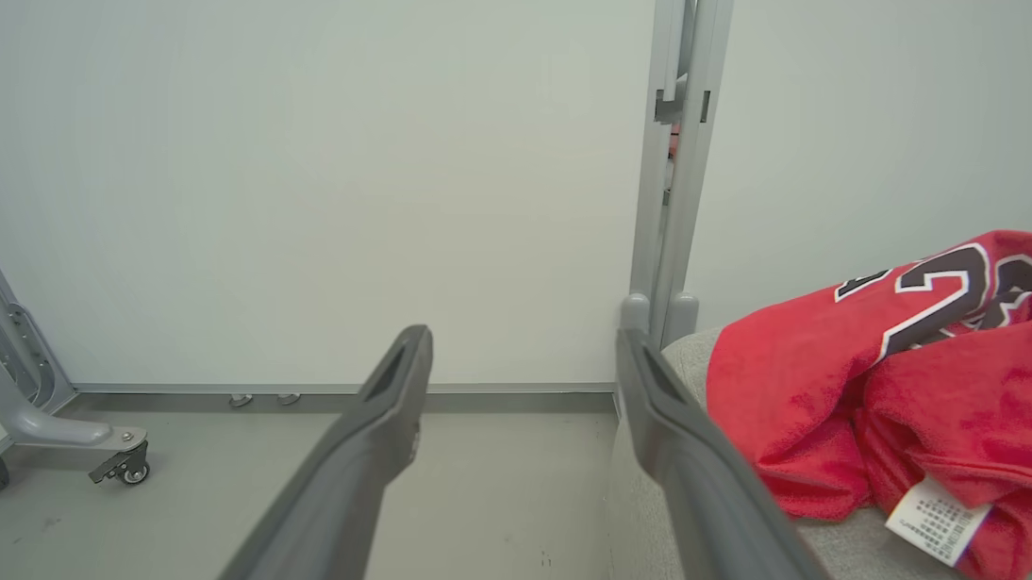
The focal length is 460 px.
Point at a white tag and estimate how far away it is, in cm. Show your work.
Position in the image: (934, 522)
Endpoints: (918, 547), (950, 495)
Apparent size = sqrt((950 - 918)^2 + (547 - 495)^2) = 61 px
True size: about 2.5 cm
Distance from the camera = focal length * true size / apparent size = 460 * 2.5 / 61 = 18.9 cm
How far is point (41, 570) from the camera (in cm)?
55.6
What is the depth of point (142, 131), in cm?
56.2
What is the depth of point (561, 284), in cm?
64.6
